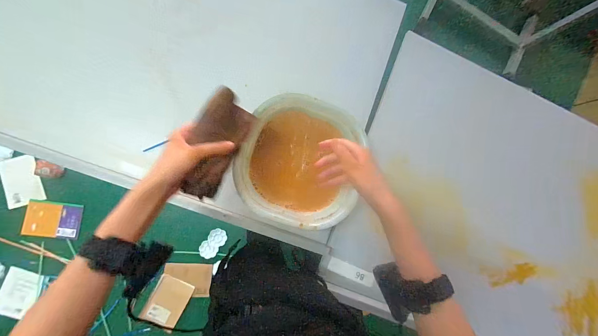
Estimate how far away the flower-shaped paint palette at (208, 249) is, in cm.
121.7
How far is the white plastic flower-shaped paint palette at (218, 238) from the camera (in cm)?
123.3
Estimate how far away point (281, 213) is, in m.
0.48
